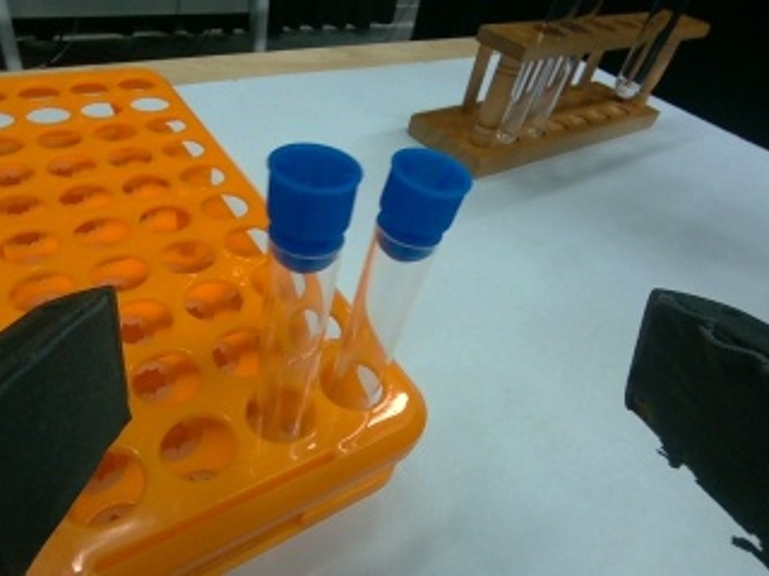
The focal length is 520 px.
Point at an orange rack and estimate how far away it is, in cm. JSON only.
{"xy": [58, 183], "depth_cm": 19.4}
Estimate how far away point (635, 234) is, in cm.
32.4
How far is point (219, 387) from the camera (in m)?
0.139
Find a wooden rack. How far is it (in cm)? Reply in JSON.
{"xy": [594, 116], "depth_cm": 42.7}
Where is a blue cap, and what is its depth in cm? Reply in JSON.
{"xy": [426, 186], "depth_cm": 10.0}
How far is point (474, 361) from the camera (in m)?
0.226
